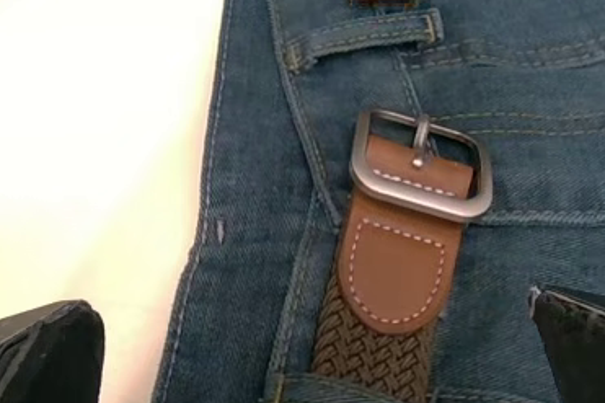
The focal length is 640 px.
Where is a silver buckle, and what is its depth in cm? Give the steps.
Position in the image: (395, 191)
Edge pixels: (354, 145), (491, 182)
Size in pixels = √((491 − 354)² + (182 − 145)²) = 142 px
Real size ≈ 4.0 cm
Distance from the camera = focal length × real size ÷ size in pixels = 640 × 4.0 ÷ 142 = 18.0 cm
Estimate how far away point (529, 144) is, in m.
0.193
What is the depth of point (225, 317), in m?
0.175
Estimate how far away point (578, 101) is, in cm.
20.3
